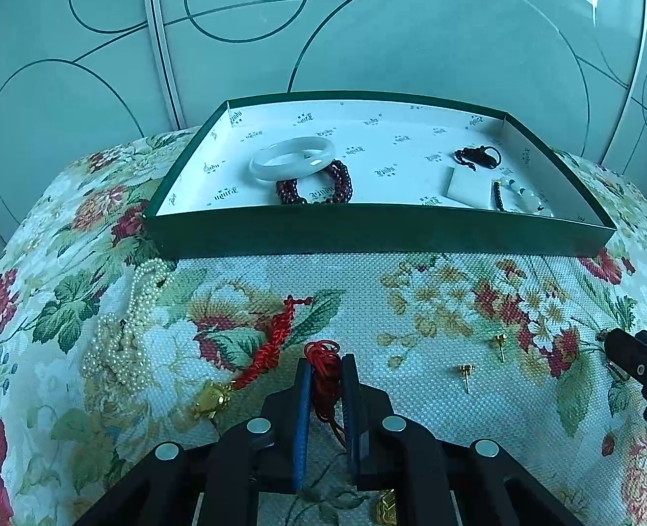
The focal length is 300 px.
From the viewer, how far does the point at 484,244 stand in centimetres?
16.7

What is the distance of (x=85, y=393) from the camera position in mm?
113

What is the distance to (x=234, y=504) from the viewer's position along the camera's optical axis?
44 millimetres

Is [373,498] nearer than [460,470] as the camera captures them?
No

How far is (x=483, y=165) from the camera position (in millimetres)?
248

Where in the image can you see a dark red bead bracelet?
(319,190)

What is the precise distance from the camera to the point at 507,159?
264 mm

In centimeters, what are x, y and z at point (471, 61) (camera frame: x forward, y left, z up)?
(29.0, -18.7, 26.7)

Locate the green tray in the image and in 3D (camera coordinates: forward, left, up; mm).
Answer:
(373, 236), at (163, -27, 15)

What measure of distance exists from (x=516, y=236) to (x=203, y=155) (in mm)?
247

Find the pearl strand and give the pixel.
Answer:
(127, 337)

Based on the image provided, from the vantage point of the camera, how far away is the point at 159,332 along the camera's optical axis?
140mm

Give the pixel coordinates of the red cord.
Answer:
(323, 376)

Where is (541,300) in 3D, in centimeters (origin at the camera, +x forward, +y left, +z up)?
(14.9, -13.5, -1.9)

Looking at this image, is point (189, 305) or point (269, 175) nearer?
point (189, 305)

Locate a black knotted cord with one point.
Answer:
[476, 155]

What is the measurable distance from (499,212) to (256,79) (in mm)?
332

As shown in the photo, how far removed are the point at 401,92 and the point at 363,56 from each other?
0.223 feet

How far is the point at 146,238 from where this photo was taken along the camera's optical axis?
19.0 centimetres

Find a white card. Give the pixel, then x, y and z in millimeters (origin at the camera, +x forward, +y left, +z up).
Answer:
[468,187], at (214, -114, 62)

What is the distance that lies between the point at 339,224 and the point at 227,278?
0.069 meters

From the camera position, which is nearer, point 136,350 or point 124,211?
point 136,350

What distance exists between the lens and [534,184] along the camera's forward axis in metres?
0.236
